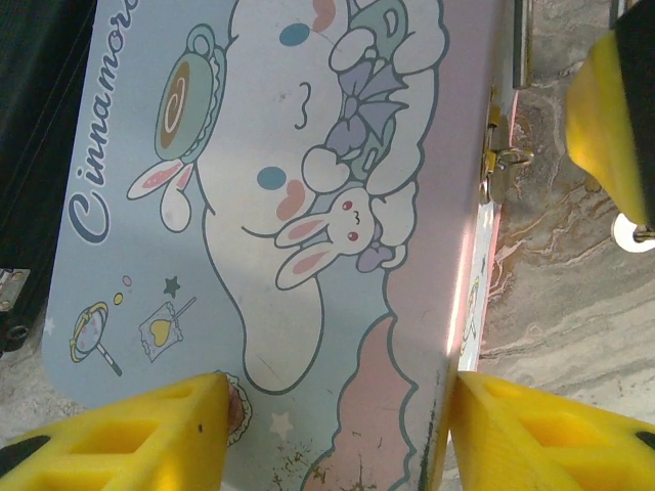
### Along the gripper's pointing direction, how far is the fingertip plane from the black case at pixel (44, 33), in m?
0.129 m

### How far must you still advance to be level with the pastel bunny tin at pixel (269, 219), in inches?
0.6 in

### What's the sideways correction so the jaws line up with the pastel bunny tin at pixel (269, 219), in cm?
Left 1.6 cm

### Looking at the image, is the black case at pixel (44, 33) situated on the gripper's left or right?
Left

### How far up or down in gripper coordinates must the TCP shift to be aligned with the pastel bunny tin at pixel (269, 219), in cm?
Up 3.8 cm

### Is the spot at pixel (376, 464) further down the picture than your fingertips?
Yes

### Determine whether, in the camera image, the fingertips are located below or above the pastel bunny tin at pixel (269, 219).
Below

